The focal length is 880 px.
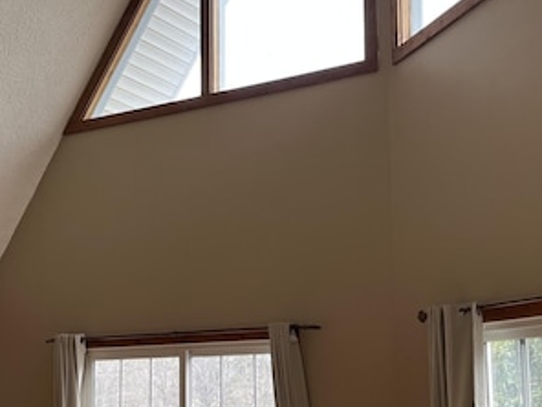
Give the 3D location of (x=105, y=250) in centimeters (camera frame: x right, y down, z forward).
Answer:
(-110, 31, 584)

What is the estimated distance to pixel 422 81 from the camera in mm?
4657

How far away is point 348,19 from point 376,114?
0.63 metres

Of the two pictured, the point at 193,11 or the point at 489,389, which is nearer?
the point at 489,389

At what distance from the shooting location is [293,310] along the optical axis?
5.02 meters

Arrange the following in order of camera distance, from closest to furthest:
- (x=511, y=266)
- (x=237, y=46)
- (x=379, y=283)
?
1. (x=511, y=266)
2. (x=379, y=283)
3. (x=237, y=46)

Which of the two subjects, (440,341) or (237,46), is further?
(237,46)

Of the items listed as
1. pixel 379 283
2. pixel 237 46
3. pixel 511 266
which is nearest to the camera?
pixel 511 266

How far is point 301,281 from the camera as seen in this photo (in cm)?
502

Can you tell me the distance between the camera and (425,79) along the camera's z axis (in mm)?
4630

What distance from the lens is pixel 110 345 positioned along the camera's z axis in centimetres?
568

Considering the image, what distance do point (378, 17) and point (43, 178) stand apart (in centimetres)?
264

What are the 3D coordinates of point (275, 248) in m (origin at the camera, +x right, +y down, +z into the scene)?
(0.03, 0.26, 5.13)

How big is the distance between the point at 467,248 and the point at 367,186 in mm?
833

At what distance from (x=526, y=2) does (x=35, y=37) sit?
305 centimetres

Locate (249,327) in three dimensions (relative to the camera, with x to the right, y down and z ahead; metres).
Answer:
(-0.12, 0.73, 5.13)

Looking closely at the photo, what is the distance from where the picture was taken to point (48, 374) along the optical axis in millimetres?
5952

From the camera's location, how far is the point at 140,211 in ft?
18.8

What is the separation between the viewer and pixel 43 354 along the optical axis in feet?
19.7

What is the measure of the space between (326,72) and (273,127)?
452 mm

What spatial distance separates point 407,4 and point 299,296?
1.72 metres

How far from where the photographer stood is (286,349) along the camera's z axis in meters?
4.89

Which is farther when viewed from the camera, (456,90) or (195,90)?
(195,90)
